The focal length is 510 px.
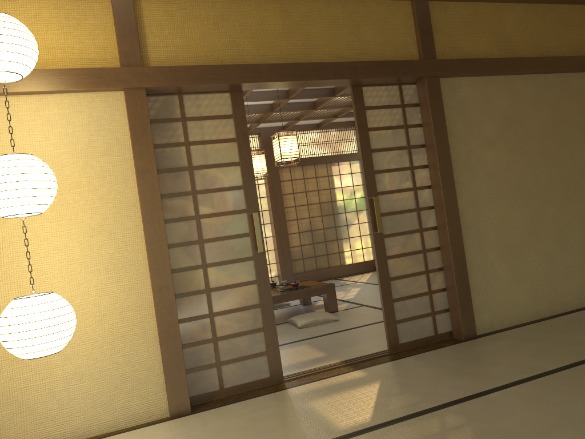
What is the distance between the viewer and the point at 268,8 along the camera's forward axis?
384 centimetres

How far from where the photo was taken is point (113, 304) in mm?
3346

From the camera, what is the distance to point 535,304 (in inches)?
180

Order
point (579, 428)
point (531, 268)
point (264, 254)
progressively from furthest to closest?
point (531, 268)
point (264, 254)
point (579, 428)

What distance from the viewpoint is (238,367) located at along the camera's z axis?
3.74 meters

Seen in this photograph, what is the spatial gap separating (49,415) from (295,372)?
1.74 metres

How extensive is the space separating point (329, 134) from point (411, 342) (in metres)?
6.27

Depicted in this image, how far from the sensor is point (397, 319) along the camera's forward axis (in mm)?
4226

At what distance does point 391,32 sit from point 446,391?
2836mm

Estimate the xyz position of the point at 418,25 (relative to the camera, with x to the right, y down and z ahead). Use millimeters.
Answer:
(1057, -1627, 4250)

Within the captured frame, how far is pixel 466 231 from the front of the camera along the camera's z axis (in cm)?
436

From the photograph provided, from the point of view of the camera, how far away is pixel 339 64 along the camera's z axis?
155 inches

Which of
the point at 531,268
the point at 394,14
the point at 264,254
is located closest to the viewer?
the point at 264,254

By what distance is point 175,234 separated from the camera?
3637 millimetres

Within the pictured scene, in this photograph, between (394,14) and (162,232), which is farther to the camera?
(394,14)

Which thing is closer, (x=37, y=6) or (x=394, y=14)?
(x=37, y=6)

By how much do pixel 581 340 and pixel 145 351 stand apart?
3.15 meters

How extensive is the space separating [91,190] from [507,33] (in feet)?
12.7

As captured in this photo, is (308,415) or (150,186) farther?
(150,186)

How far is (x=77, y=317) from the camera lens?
327 centimetres

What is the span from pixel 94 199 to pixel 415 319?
2714mm

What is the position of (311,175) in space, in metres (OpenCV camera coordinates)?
(0.36, -0.85, 9.71)

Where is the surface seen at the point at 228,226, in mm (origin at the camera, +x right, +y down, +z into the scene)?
(-479, 53, 3774)
